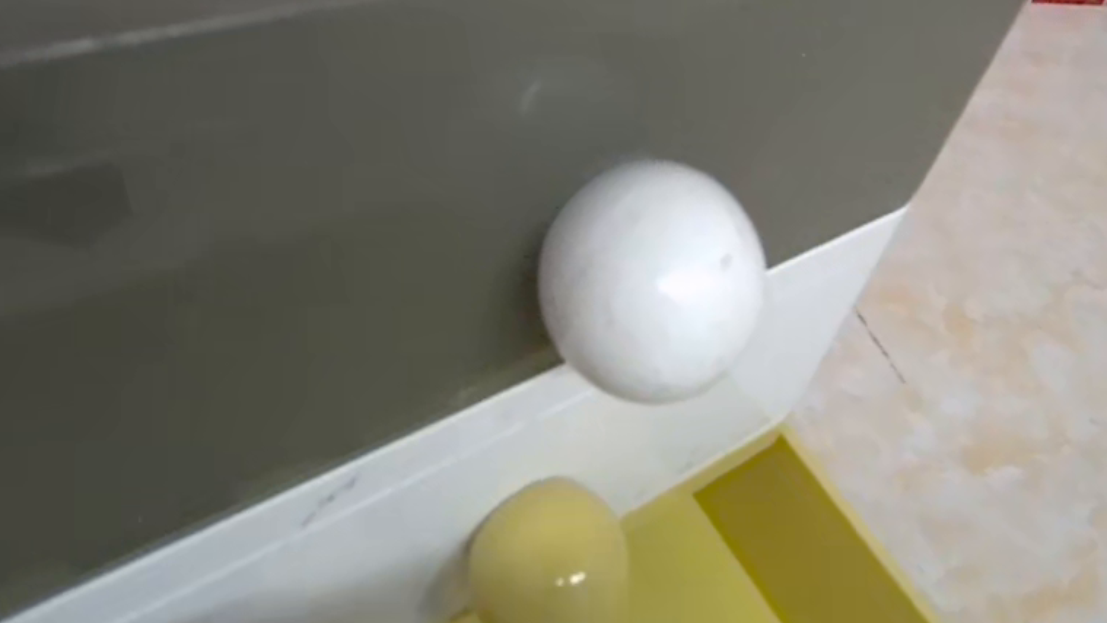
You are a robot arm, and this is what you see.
Side to side, the width of the white knob near (649, 263) is about 1.1 inches.
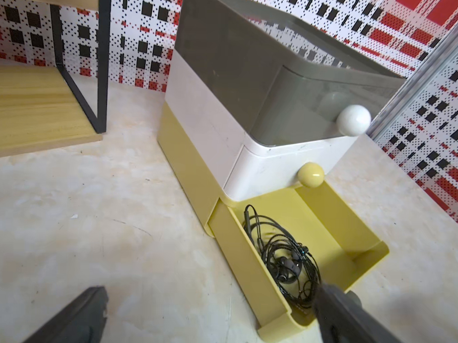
Side to side, the width of the yellow knob near (311, 172) is about 1.1 inches.
